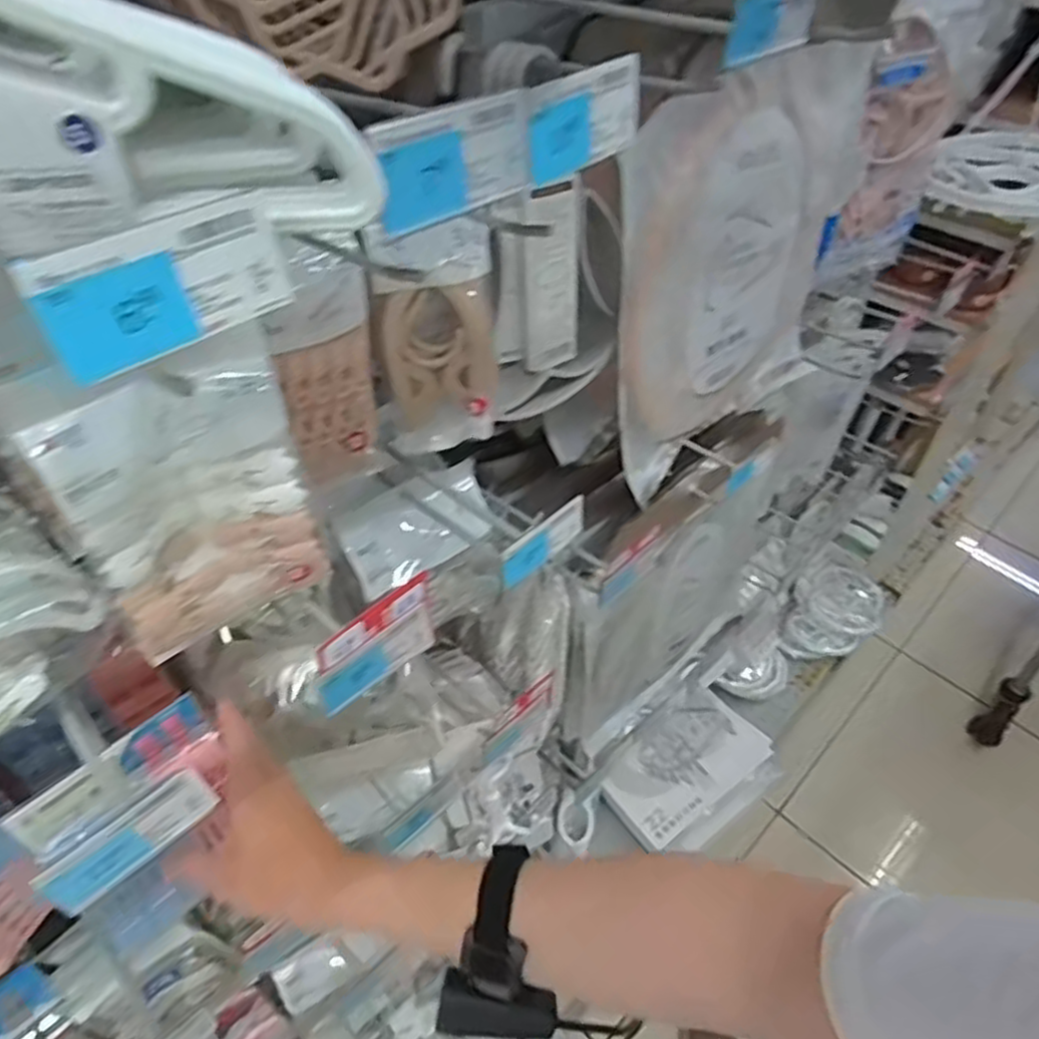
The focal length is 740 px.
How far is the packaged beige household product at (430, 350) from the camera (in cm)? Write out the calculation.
Edges: (428, 228), (442, 451)
True size ≈ 15.6 cm
Size in the image = √((442 - 428)² + (451 - 228)²) = 223 px
Depth = focal length · true size / size in the image = 740 · 15.6 / 223 = 51.8 cm
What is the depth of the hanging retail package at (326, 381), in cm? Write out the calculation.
Edges: (305, 245), (323, 486)
True size ≈ 15.8 cm
Size in the image = √((323 - 305)² + (486 - 245)²) = 242 px
Depth = focal length · true size / size in the image = 740 · 15.8 / 242 = 48.3 cm
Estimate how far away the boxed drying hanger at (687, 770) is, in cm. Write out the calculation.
Edges: (630, 833), (751, 723)
True size ≈ 32.9 cm
Size in the image = √((751 - 630)² + (833 - 723)²) = 164 px
Depth = focal length · true size / size in the image = 740 · 32.9 / 164 = 148.5 cm
